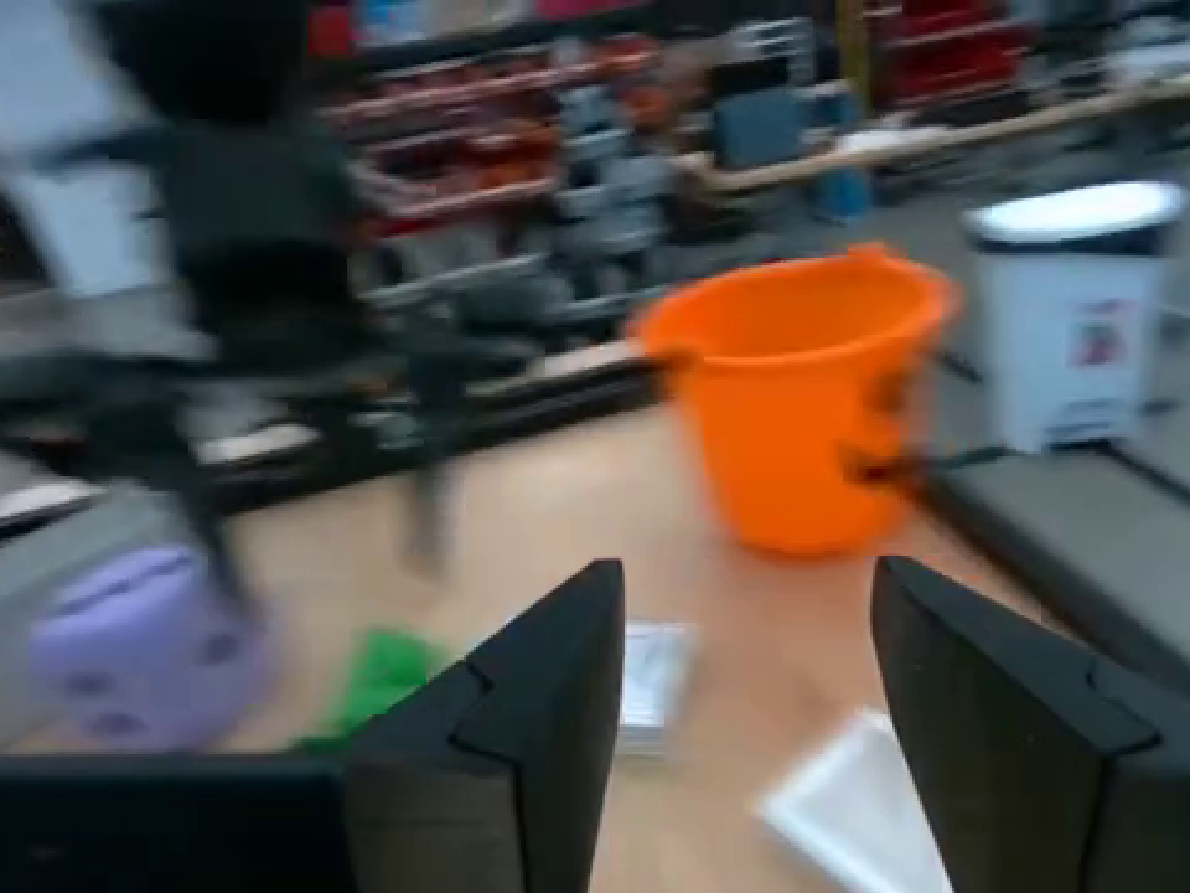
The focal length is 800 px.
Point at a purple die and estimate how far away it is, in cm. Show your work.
Position in the image: (149, 653)
Edges: (80, 578), (223, 733)
Apparent span = sqrt((223 - 80)^2 + (733 - 578)^2) = 211 px
Actual span ≈ 10.7 cm
Depth = focal length * actual span / apparent span = 800 * 10.7 / 211 = 40.6 cm
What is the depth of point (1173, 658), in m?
0.32
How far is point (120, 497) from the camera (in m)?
0.55
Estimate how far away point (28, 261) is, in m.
4.18
